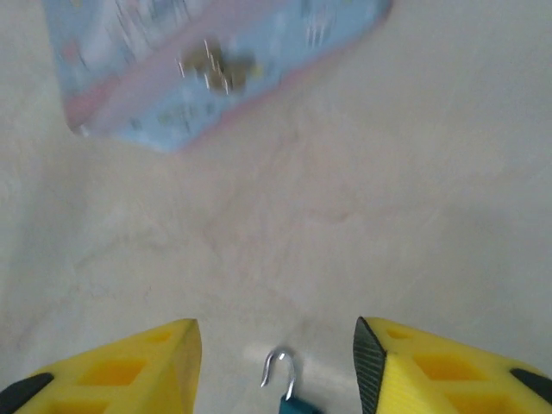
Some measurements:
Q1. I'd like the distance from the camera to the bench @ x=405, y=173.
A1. I'd estimate 16.7 centimeters.

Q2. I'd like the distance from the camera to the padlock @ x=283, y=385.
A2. I'd estimate 19.4 centimeters.

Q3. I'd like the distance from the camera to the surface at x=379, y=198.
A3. I'd estimate 17.3 centimeters.

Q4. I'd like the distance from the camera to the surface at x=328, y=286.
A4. I'd estimate 18.4 centimeters.

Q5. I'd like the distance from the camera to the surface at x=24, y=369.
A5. I'd estimate 33.1 centimeters.

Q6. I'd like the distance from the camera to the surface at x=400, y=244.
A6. I'd estimate 16.7 centimeters.

